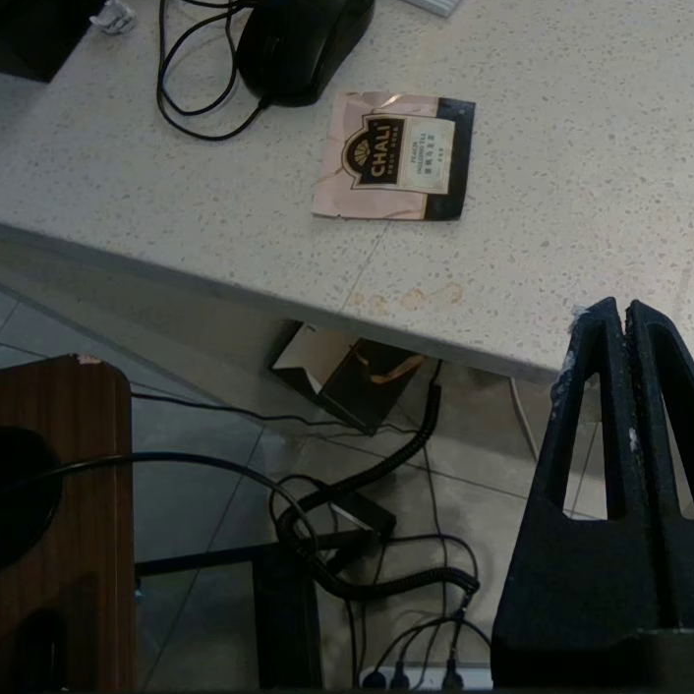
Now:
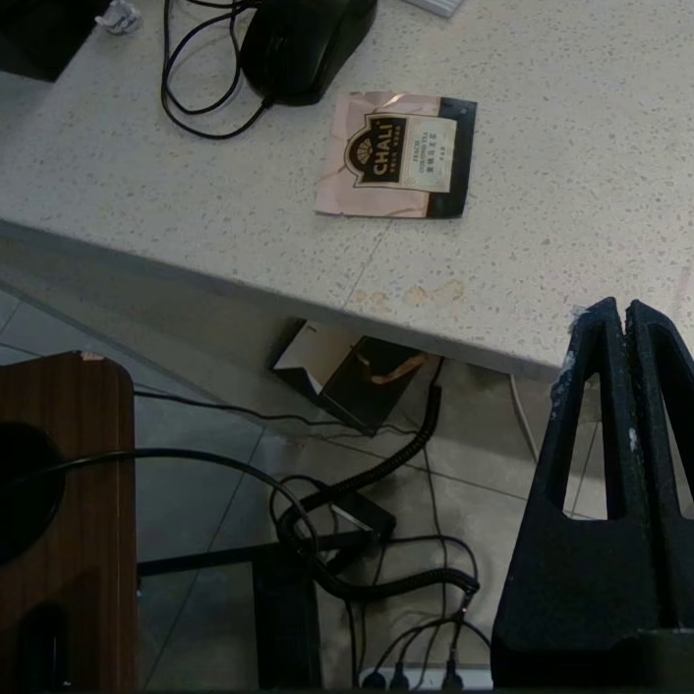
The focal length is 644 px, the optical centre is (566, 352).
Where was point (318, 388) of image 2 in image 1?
[318, 388]
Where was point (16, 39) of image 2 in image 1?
[10, 40]
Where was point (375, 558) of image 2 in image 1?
[375, 557]
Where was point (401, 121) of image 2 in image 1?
[399, 122]
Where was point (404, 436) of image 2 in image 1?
[404, 436]
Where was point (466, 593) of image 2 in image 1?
[466, 592]
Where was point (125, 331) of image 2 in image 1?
[123, 332]
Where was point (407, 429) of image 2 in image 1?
[406, 428]
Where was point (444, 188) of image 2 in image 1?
[443, 189]
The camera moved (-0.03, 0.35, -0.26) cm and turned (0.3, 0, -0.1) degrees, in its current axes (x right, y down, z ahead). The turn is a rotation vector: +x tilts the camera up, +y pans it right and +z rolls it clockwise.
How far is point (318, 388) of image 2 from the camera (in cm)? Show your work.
Same point in image 1: (318, 388)
Lens distortion: small
Corrected for the turn = (318, 388) rotated by (-0.3, 0, 0.1) degrees = (318, 391)
Disparity in y = 391 - 388 = 3 px, too small to triangulate
Depth ~ 97.4 cm
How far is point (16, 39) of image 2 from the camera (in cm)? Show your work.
Same point in image 1: (10, 40)
Lens distortion: too large to triangulate
Depth ~ 40.4 cm
